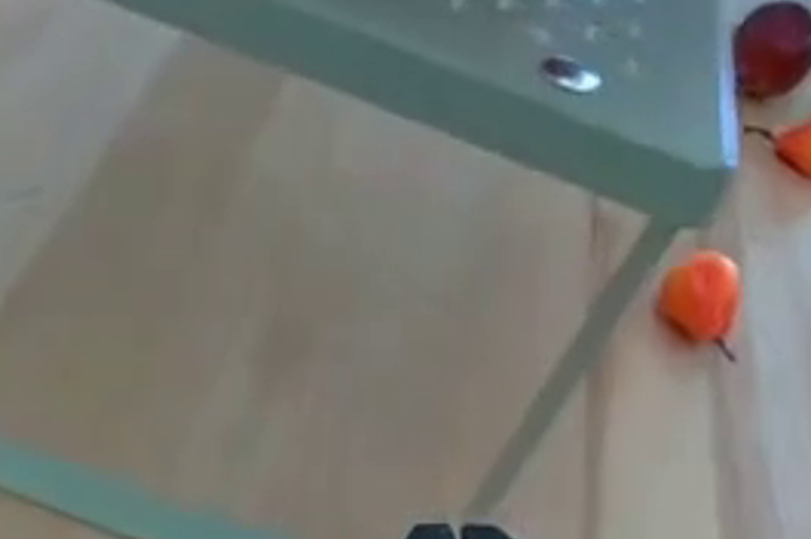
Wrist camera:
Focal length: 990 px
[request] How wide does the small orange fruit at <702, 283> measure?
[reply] Roughly 0.03 meters.
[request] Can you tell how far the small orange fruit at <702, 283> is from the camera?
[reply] Roughly 0.37 meters.
